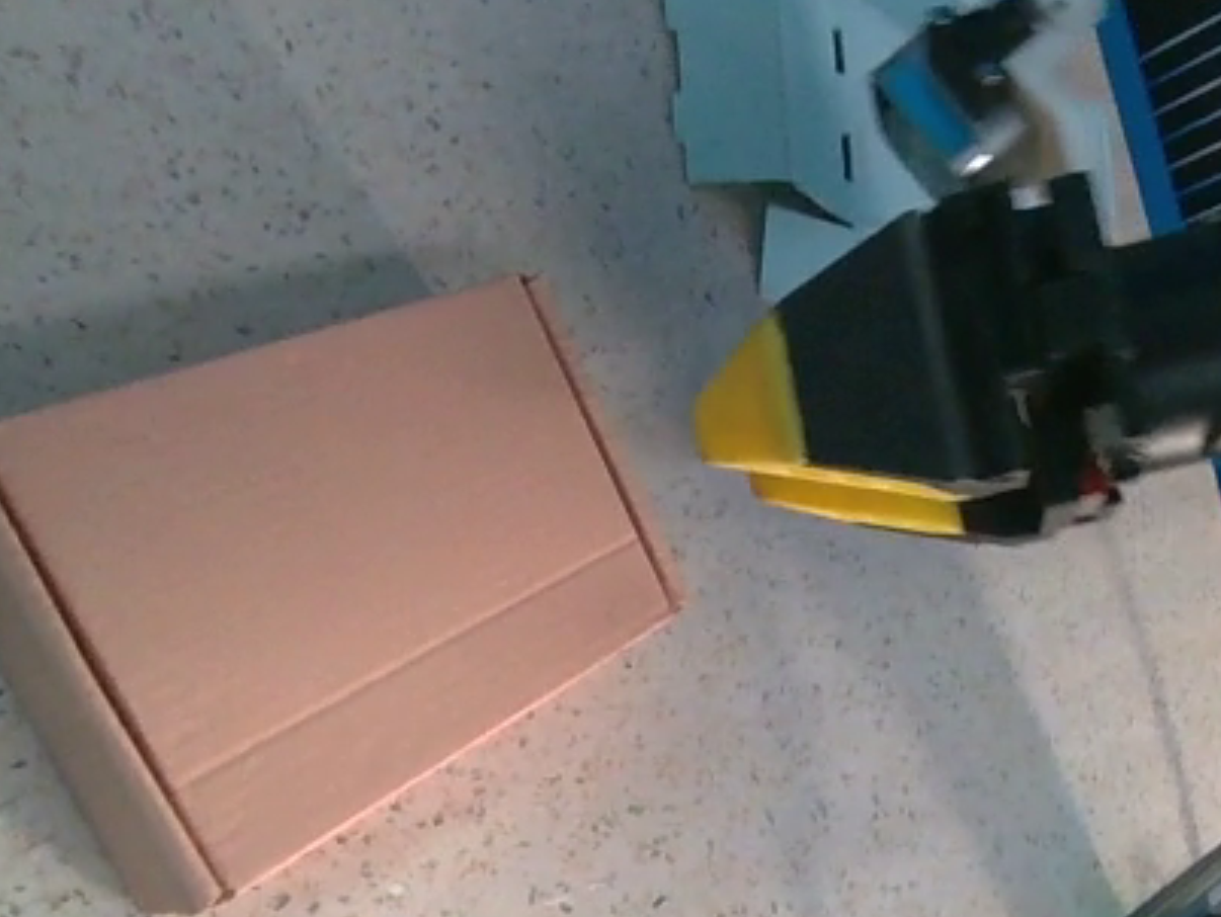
> the box how wide
[A] 21 centimetres
[B] 10 centimetres
[C] 5 centimetres
B
> Quick question, how long is the box?
[A] 15 centimetres
[B] 7 centimetres
[C] 32 centimetres
A
> distance camera the box
[A] 75 centimetres
[B] 43 centimetres
[C] 25 centimetres
[D] 15 centimetres
C
